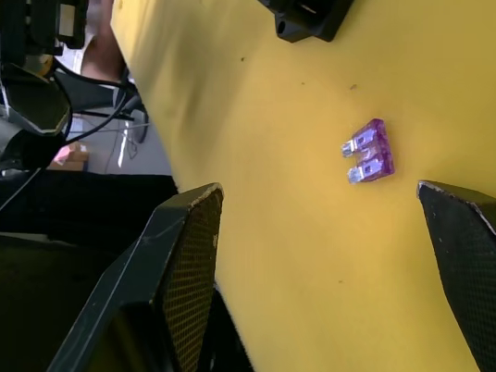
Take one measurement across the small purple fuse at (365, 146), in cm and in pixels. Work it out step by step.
True span: about 1.8 cm
Edges: (361, 128), (373, 180)
Span in pixels = sqrt((373 - 361)^2 + (180 - 128)^2) = 53 px
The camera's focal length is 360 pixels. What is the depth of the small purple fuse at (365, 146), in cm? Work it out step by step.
Distance from the camera = focal length * true span / span in pixels = 360 * 1.8 / 53 = 12.2 cm
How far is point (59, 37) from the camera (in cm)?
22.1
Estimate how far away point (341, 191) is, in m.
0.138
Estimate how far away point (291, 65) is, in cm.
17.0
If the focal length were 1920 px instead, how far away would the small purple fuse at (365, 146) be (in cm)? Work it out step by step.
Distance from the camera = focal length * true span / span in pixels = 1920 * 1.8 / 53 = 65.2 cm
